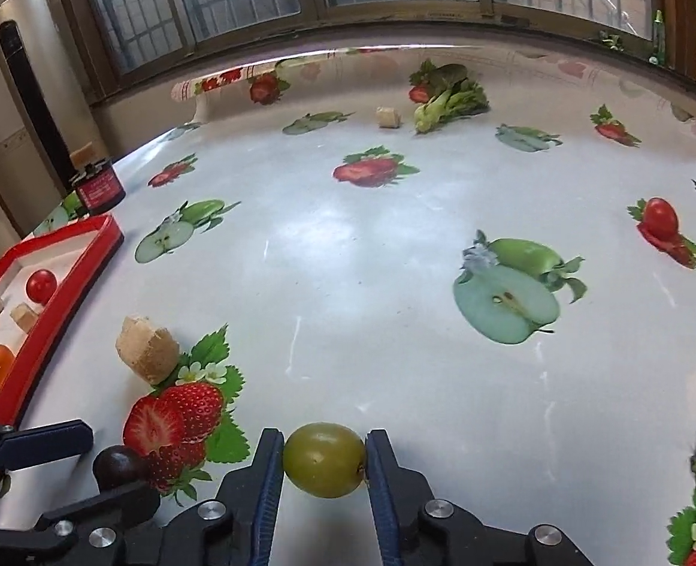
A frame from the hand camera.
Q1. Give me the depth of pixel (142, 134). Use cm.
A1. 169.5 cm

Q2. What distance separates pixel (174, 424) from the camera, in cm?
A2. 15.4 cm

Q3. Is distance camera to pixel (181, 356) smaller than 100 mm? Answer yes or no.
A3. no

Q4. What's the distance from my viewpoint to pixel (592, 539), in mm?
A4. 91 mm

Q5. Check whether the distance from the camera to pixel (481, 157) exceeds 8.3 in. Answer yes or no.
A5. yes

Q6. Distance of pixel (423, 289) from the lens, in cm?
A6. 20.0 cm

